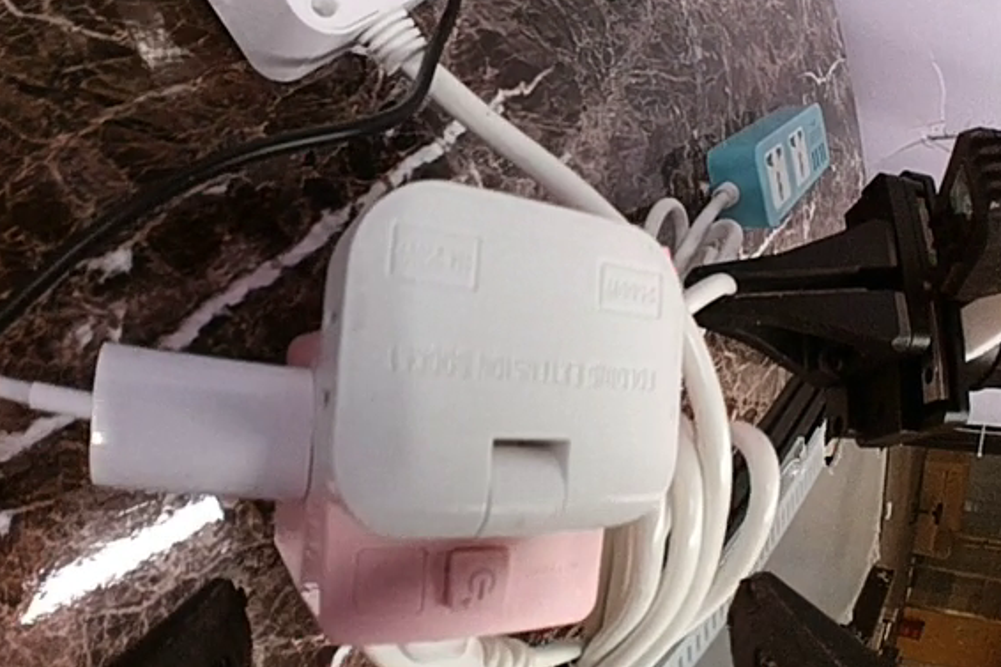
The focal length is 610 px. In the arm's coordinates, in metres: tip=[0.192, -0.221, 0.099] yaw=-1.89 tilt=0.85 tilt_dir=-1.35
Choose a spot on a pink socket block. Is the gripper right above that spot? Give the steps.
Pink socket block: pixel (377, 588)
Going straight down, the gripper lands at: (456, 598)
Gap right in the picture ≈ -0.013 m
Gap up in the picture ≈ 0.005 m
Picture right, in the arm's axes = (cos(yaw), sin(yaw)) = (cos(-1.89), sin(-1.89)) = (-0.314, -0.949)
Picture up, in the arm's axes = (-sin(yaw), cos(yaw)) = (0.949, -0.314)
Move = gap right × picture right + gap up × picture up = -0.013 × (-0.314, -0.949) + 0.005 × (0.949, -0.314) = (0.009, 0.011) m
Goal = tip + move = (0.192, -0.221) + (0.009, 0.011) = (0.201, -0.210) m
Distance to move = √(0.009² + 0.011²) = 0.014 m
Lined up (within 0.02 m)? 0.014 < 0.02, so yes
